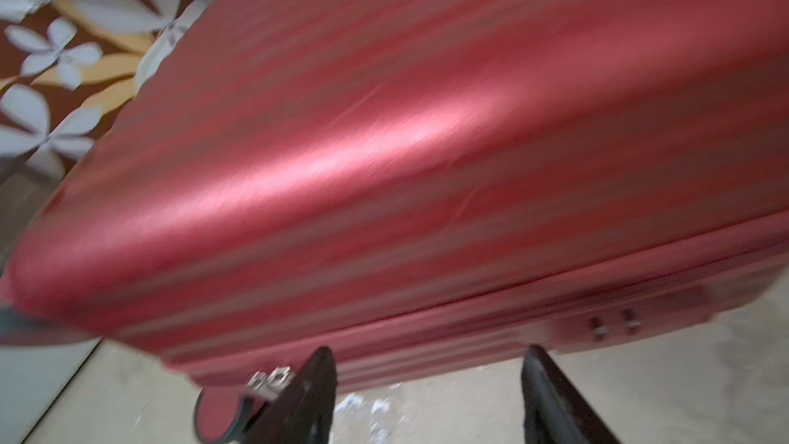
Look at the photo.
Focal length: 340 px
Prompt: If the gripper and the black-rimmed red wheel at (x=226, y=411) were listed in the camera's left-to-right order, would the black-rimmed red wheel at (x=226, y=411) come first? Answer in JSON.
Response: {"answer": "yes"}

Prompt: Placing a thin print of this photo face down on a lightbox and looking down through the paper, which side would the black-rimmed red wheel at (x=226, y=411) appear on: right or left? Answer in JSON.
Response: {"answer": "right"}

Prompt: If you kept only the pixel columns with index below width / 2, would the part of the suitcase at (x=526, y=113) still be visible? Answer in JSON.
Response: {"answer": "no"}

